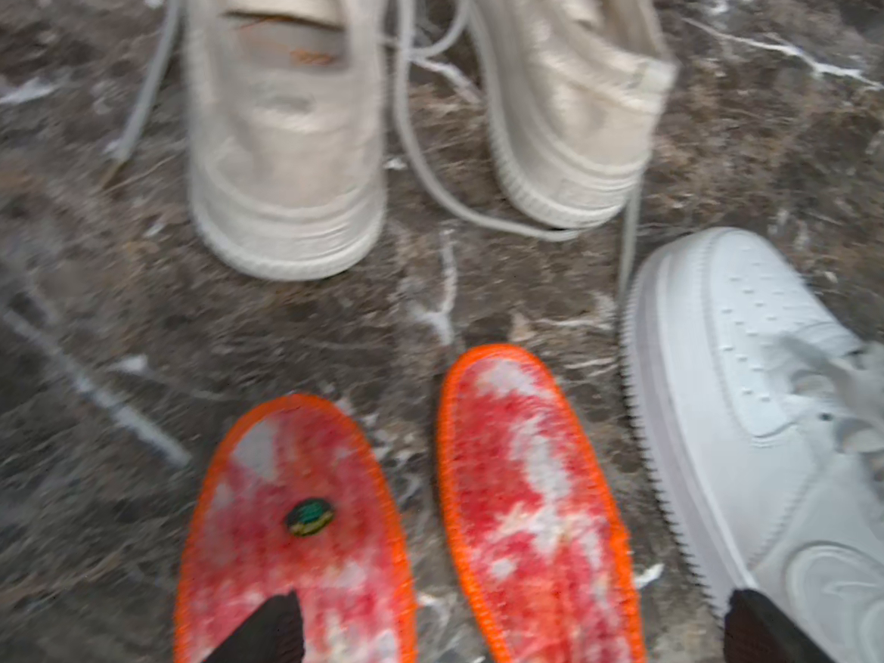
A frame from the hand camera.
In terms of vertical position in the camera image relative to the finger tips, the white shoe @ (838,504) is further up.
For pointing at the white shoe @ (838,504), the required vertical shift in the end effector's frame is down.
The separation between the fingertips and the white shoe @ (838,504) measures 160 mm.
